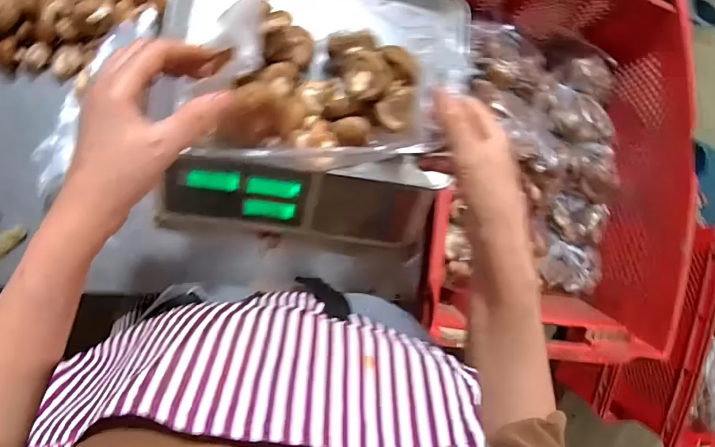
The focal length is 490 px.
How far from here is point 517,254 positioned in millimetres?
369

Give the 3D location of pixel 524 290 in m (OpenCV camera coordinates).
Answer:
(0.135, 0.051, 0.372)

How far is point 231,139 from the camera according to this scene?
1.373 feet

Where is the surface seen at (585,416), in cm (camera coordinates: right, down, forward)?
(100.4, 77.8, 179.7)

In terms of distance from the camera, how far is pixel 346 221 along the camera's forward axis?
1.934ft

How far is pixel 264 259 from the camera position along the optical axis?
619 millimetres

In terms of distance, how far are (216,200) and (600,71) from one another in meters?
0.75

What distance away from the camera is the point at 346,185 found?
54.3 centimetres

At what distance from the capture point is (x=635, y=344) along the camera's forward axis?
2.060ft

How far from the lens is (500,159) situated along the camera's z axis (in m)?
0.36

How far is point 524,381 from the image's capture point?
376 millimetres

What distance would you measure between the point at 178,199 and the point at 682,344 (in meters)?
1.21

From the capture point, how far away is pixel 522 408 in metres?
0.37

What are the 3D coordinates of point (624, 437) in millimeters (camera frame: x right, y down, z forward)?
(1327, 960, 1911)
